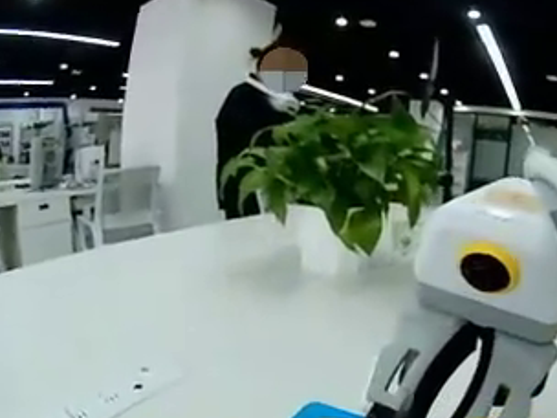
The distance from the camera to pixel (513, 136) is 478.8 centimeters.
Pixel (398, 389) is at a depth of 16.0 centimeters.
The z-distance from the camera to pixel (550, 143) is 467.0 centimeters.
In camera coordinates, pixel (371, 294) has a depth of 60.6 centimeters.
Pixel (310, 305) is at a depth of 56.2 centimeters.
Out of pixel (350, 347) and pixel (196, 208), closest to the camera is pixel (350, 347).
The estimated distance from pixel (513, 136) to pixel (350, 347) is 558.4 centimeters.
